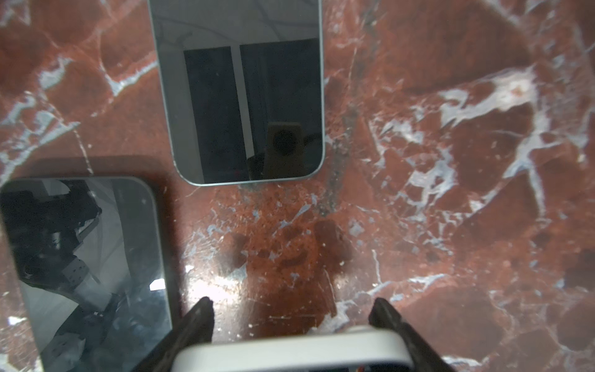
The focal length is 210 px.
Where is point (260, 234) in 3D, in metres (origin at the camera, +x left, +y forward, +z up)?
(0.016, 0.112, -0.024)

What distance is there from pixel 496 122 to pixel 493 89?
0.052ft

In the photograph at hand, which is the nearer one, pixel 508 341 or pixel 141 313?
pixel 141 313

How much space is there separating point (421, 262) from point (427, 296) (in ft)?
0.07

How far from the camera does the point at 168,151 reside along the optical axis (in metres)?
0.10

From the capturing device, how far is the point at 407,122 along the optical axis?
10.7 centimetres

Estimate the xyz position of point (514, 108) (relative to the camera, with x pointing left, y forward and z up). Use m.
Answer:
(-0.117, 0.108, 0.038)

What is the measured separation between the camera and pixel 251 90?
94mm

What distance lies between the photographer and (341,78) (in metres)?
0.10

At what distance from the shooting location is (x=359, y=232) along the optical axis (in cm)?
11.5

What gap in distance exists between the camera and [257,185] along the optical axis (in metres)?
0.11

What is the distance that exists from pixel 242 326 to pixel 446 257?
0.12 meters

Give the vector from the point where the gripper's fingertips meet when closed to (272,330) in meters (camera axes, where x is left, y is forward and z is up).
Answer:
(0.009, 0.028, -0.027)

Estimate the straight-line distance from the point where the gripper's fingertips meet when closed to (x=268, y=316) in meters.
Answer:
0.03

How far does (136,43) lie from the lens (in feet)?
0.31

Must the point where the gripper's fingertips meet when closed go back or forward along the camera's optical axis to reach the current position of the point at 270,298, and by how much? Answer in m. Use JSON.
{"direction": "forward", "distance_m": 0.024}

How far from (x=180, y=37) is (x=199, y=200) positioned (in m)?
0.07

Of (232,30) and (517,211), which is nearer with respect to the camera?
(232,30)

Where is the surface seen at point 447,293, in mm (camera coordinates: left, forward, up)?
(-93, 124, -59)

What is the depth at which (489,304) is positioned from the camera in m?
0.13

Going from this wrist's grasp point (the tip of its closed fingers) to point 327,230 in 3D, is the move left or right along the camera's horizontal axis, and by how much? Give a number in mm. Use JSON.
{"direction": "right", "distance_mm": 22}

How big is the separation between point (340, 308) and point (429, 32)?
14.2cm

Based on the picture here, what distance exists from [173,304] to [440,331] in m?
0.16

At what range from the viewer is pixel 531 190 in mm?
116
